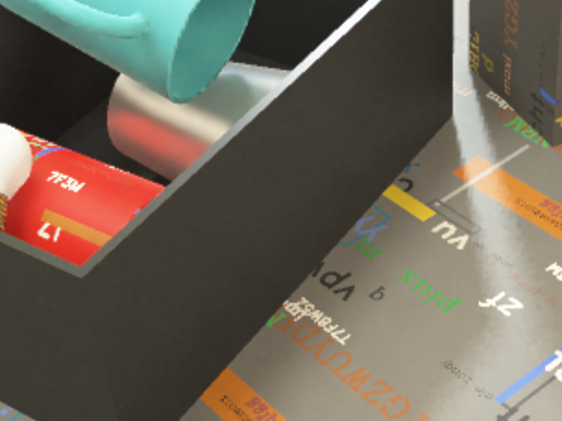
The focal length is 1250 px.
Along the viewing direction, how far away is the spot at pixel <533, 126>?
1: 132 cm
2: 39 cm
3: 72 cm
Answer:
3
From where this photo was taken, how far away is the spot at pixel <544, 397>?
1: 179 cm
2: 101 cm
3: 57 cm
Answer:
3
How far does the spot at pixel <381, 41> lie from the point of view of this shot?
1: 20 cm
2: 63 cm
3: 35 cm
Answer:
2
